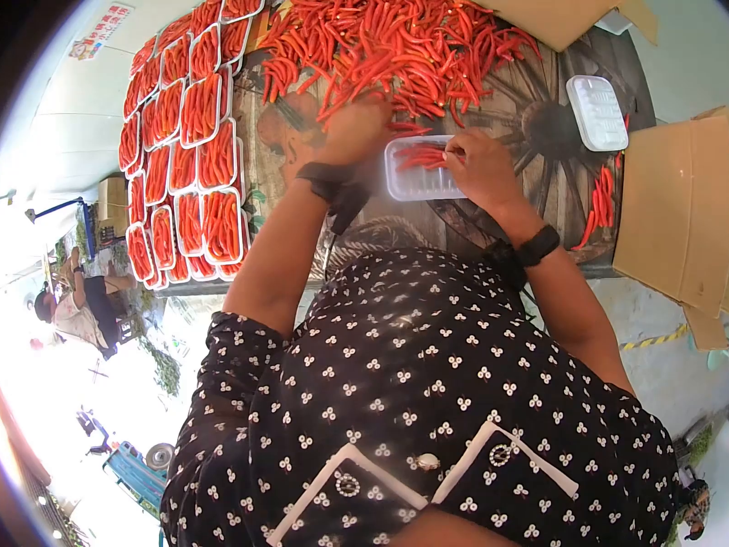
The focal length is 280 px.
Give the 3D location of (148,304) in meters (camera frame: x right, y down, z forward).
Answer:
(-1.544, 0.181, 1.532)

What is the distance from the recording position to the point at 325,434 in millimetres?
132

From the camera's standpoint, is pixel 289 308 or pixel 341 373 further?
pixel 289 308

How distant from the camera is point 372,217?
0.44 meters

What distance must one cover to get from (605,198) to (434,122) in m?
0.32

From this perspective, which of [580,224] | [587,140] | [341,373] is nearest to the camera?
[341,373]

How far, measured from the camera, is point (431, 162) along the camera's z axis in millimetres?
392

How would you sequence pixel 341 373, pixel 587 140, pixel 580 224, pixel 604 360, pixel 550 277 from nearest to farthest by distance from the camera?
pixel 341 373 < pixel 604 360 < pixel 550 277 < pixel 587 140 < pixel 580 224

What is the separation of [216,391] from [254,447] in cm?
6.9

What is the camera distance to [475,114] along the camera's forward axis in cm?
36.0

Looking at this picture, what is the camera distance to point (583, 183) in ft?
1.13

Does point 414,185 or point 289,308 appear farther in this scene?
point 414,185

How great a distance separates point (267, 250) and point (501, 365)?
22.7 centimetres

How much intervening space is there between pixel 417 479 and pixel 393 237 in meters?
0.36

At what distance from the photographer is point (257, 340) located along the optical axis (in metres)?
0.22

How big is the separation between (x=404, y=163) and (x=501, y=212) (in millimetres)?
168

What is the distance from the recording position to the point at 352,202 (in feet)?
1.12

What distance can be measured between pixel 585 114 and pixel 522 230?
0.858ft

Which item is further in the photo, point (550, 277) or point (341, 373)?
point (550, 277)

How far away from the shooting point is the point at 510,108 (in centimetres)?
33.9

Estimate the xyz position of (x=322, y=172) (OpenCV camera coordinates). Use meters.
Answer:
(-0.047, -0.107, 0.285)

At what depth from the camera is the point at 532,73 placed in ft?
1.02

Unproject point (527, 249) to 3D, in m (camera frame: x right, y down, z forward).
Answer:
(0.189, -0.030, 0.287)
